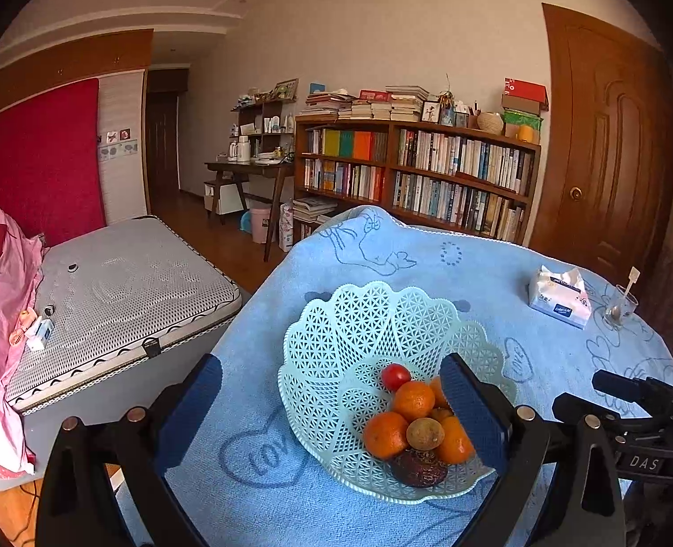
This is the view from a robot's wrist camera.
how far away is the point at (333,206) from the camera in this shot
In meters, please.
1.97

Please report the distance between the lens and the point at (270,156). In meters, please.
2.06

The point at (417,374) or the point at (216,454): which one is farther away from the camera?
point at (417,374)

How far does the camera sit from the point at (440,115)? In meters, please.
1.21

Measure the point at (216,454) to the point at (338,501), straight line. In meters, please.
0.09

